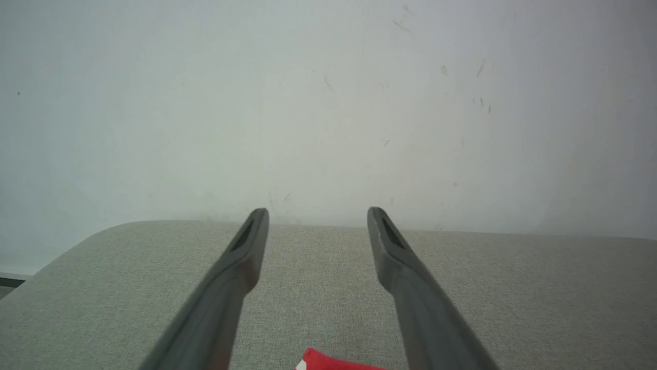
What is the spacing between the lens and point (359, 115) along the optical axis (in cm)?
47.7

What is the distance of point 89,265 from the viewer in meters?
0.328

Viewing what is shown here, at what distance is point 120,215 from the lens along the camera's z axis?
0.609 m

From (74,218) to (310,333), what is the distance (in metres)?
0.744

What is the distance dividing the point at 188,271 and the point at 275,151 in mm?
274

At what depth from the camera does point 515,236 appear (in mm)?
407

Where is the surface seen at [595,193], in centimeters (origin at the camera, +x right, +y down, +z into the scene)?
(58.1, 3.1, 51.7)

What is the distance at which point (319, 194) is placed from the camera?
0.553m

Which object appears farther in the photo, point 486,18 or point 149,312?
point 486,18

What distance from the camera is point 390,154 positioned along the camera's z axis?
1.662 ft

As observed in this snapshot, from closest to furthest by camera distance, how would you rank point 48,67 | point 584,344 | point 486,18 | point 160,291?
point 584,344 < point 160,291 < point 486,18 < point 48,67

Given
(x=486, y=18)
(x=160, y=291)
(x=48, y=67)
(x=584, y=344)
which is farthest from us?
(x=48, y=67)

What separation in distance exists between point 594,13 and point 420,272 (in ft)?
1.982

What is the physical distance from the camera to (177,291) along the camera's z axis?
0.284 m

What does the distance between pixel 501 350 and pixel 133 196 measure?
0.719 metres

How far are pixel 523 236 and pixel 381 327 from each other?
319 millimetres

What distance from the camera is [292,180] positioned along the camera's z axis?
542 mm

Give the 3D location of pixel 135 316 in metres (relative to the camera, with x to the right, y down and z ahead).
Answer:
(-0.197, 0.141, 0.253)

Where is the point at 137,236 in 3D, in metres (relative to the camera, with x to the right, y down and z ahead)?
(-0.306, 0.092, 0.403)

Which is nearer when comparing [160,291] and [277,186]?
[160,291]

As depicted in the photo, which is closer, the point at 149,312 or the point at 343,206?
the point at 149,312

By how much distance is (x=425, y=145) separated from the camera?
0.494 metres

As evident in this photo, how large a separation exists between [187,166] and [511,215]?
71.8 centimetres
